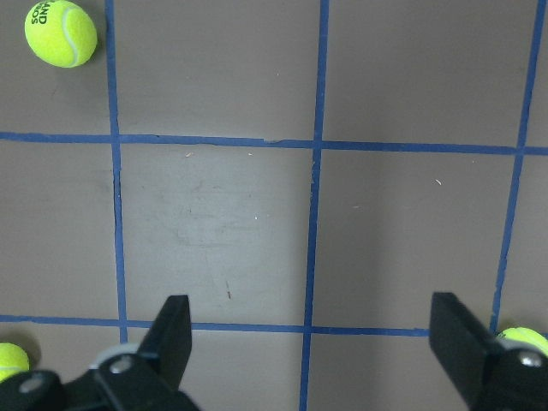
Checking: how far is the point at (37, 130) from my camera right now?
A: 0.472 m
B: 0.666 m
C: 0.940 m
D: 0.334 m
A
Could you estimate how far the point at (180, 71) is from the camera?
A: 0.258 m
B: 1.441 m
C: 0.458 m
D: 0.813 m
C
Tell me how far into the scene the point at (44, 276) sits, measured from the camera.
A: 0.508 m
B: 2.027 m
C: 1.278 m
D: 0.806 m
A
